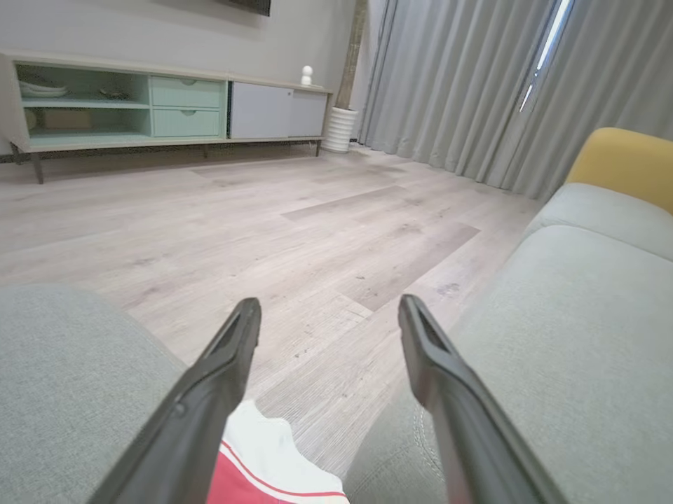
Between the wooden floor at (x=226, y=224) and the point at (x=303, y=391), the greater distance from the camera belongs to the wooden floor at (x=226, y=224).
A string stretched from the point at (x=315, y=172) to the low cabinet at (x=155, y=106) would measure 104 centimetres.
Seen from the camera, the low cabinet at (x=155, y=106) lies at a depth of 170 centimetres.
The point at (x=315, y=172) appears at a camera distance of 242 centimetres.
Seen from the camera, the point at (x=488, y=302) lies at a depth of 61 centimetres.
